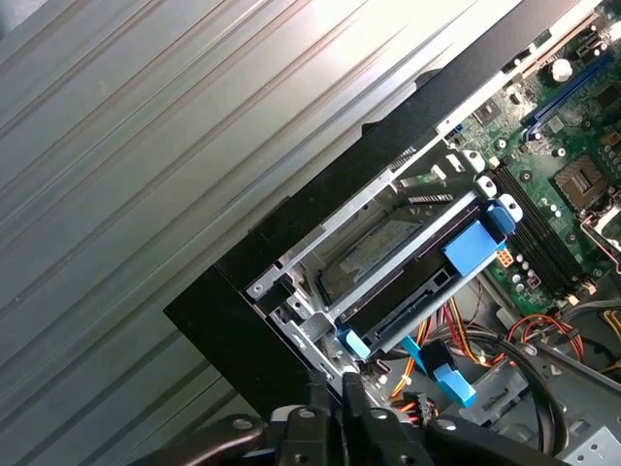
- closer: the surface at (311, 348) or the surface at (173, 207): the surface at (311, 348)
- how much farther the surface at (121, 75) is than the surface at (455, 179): 11 centimeters
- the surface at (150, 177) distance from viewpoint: 35 centimeters
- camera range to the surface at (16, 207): 35 centimeters
